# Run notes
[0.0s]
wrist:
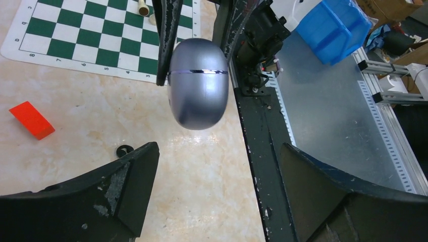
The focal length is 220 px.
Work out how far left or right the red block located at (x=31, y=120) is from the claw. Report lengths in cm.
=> 26.2 centimeters to the left.
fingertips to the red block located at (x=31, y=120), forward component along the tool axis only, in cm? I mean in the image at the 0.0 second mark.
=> ~11.4 centimeters.
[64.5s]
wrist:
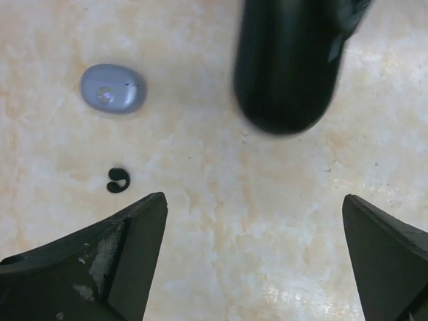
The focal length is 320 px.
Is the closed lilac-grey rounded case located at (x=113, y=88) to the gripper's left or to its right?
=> Left.
